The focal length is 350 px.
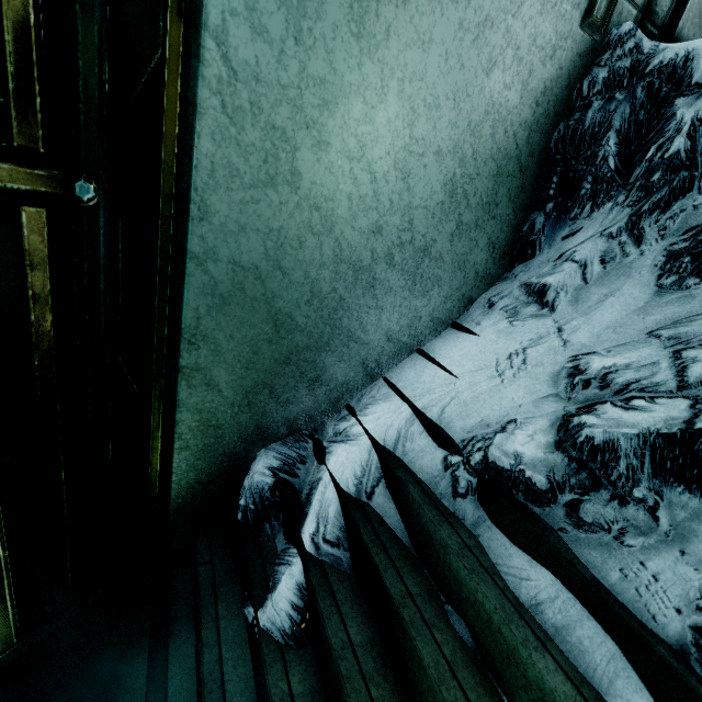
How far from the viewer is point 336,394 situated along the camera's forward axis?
62.4 inches

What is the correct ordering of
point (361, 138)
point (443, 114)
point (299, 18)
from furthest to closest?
point (443, 114) > point (361, 138) > point (299, 18)

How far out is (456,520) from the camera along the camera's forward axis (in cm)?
111

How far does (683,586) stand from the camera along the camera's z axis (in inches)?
28.9

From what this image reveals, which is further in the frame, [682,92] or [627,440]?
[682,92]

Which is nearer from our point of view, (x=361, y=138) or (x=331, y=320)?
(x=361, y=138)

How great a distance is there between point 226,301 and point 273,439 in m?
0.66

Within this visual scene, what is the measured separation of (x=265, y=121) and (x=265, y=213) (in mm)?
257

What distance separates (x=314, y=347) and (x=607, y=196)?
4.16ft

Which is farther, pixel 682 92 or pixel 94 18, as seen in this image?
pixel 682 92

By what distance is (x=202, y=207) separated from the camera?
107 centimetres

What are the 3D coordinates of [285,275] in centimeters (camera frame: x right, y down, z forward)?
(-24, -27, 127)

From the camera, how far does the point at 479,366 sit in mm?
1393

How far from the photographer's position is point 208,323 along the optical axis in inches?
48.3

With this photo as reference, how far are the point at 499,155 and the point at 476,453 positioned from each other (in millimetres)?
1167

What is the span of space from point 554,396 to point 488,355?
1.04ft

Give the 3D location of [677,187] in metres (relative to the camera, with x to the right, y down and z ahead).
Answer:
(1.06, -0.53, 1.14)

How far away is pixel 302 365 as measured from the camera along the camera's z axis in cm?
145

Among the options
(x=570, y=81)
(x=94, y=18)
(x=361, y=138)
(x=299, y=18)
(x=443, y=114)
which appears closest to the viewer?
(x=94, y=18)

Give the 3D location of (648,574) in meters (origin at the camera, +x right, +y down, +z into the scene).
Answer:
(0.66, 0.50, 0.78)

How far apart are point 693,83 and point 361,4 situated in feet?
3.68

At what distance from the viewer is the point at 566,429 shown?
998 mm

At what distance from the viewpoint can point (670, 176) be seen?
3.79 ft
